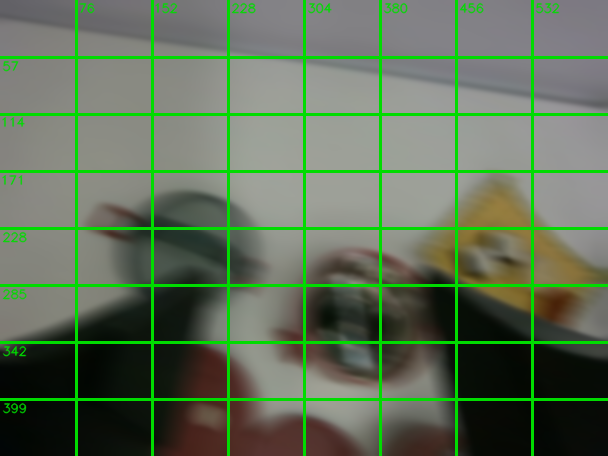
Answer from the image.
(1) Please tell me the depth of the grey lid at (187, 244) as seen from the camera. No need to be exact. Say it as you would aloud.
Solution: Thirty-eight centimetres.
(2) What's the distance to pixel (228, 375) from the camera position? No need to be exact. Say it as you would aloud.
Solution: Thirty-nine centimetres.
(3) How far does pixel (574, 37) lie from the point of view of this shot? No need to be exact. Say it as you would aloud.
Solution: Sixty-one centimetres.
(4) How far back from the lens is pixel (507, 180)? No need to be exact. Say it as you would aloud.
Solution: Fifty-seven centimetres.
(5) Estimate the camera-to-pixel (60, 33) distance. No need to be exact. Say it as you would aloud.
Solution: Fifty-one centimetres.
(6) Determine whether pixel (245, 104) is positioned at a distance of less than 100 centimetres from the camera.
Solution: Yes.
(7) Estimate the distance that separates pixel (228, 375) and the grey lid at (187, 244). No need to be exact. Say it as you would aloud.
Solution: Fourteen centimetres.
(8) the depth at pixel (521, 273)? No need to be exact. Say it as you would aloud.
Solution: Fifty-one centimetres.
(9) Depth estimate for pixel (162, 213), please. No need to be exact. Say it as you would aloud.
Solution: Forty-three centimetres.
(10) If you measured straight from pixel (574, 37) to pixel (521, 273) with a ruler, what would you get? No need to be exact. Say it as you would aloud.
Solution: Forty-one centimetres.
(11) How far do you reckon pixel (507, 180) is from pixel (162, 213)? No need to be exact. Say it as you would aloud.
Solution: Fifty centimetres.
